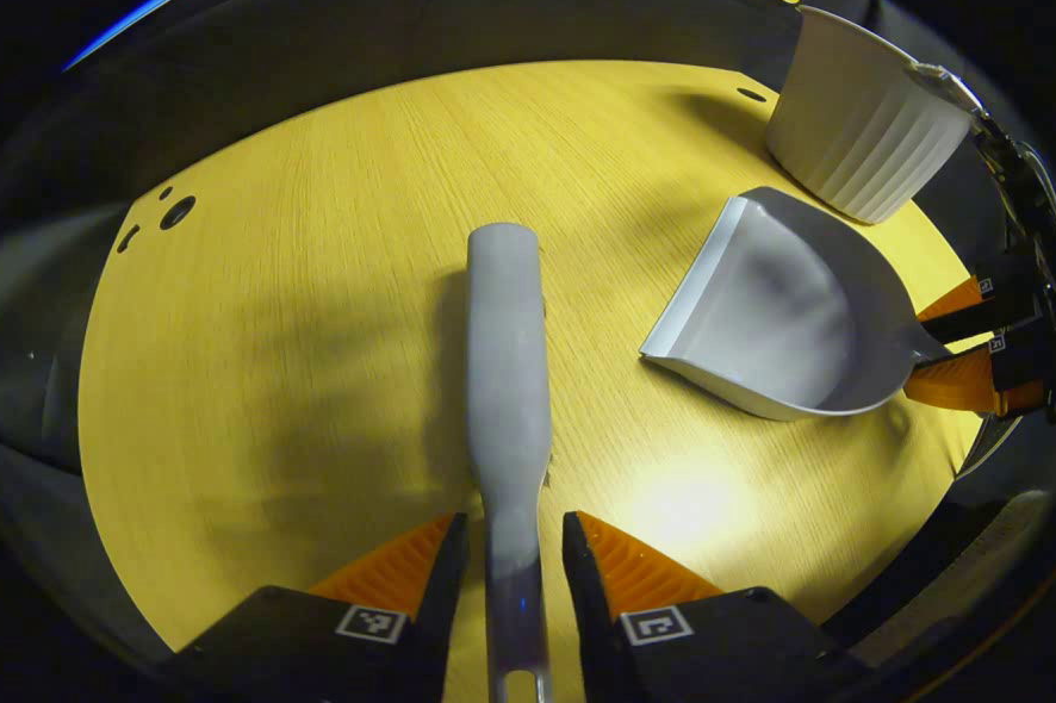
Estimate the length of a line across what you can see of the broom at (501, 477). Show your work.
Physical span: about 2.6 cm
Edge pixels: (476, 478), (546, 477)
Apparent span = sqrt((546 - 476)^2 + (478 - 477)^2) = 70 px
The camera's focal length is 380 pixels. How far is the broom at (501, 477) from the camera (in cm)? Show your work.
Distance = focal length * physical span / apparent span = 380 * 2.6 / 70 = 14.1 cm
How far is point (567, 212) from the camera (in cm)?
24.1
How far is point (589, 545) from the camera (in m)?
0.115
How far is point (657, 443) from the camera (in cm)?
17.6
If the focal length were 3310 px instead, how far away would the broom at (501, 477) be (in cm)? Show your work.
Distance = focal length * physical span / apparent span = 3310 * 2.6 / 70 = 122.9 cm
